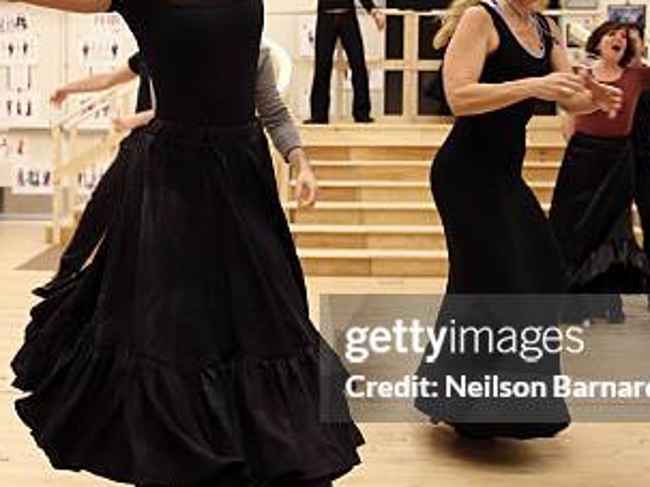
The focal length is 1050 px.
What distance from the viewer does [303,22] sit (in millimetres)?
10822

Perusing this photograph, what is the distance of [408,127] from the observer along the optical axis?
8962 mm

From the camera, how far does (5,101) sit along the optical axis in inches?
429

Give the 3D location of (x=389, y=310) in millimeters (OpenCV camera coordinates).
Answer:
(334, 351, 5661)

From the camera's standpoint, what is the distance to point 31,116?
10.9 metres

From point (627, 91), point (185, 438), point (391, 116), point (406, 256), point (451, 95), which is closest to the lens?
point (185, 438)

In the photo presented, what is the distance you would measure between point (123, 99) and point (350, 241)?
2768mm

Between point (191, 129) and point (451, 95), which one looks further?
point (451, 95)

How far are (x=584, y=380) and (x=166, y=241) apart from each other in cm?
276

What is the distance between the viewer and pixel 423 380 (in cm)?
335

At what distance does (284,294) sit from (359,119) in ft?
24.3

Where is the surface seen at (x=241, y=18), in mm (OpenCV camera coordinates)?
(-166, -447, 2070)

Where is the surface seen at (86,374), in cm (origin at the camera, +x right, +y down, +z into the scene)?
(-47, 26, 204)

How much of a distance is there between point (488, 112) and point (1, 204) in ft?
29.2

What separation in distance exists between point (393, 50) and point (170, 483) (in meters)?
8.95

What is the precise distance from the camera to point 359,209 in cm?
775

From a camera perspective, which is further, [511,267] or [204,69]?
[511,267]

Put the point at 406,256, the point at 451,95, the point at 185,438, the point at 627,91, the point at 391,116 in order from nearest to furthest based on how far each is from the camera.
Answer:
the point at 185,438 → the point at 451,95 → the point at 627,91 → the point at 406,256 → the point at 391,116

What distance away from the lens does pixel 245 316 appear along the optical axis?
2050 mm

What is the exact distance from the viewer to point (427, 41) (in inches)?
402

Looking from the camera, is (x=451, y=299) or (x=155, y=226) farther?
(x=451, y=299)

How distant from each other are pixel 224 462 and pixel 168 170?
58 centimetres

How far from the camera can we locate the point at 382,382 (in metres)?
4.33
